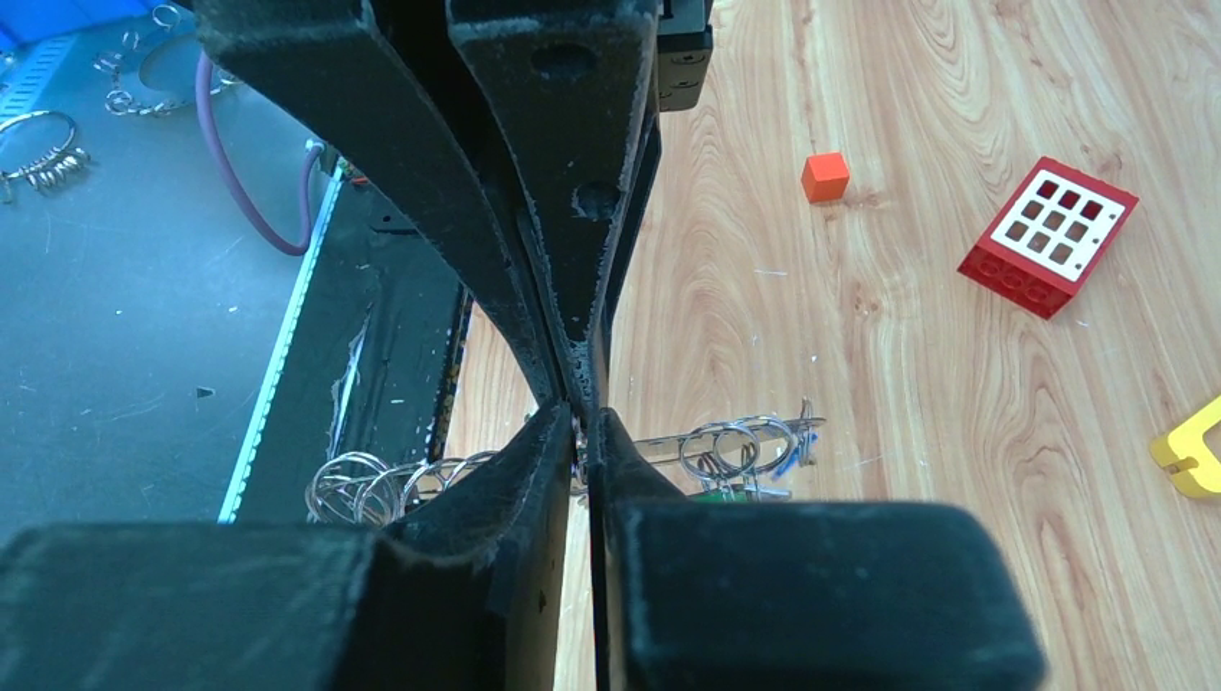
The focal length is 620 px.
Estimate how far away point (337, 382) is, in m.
0.424
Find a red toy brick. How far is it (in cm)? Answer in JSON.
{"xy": [1053, 229], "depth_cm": 39.5}
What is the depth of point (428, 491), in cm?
38.8
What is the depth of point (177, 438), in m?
0.418
